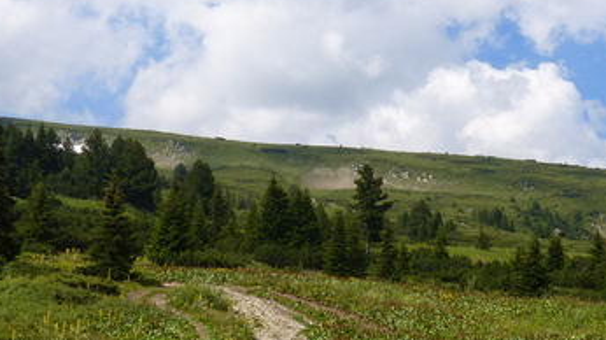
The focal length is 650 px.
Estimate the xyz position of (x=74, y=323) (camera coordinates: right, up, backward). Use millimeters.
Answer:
(-13321, -9216, -40010)

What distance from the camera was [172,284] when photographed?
6005cm

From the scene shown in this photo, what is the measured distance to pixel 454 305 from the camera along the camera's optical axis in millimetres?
49894

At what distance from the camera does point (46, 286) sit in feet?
158

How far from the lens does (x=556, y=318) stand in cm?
4420

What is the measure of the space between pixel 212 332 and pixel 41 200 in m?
49.7

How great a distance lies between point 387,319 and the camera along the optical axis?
43.9 meters

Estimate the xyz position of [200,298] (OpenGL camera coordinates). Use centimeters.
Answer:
(-747, -983, -4975)

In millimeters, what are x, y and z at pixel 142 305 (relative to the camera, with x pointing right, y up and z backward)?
(-10846, -9531, -46182)

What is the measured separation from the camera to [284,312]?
1819 inches

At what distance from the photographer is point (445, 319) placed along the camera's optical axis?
4420cm

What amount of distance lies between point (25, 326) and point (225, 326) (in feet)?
35.7

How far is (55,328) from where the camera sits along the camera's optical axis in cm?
3776

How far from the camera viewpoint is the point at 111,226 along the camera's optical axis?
196ft
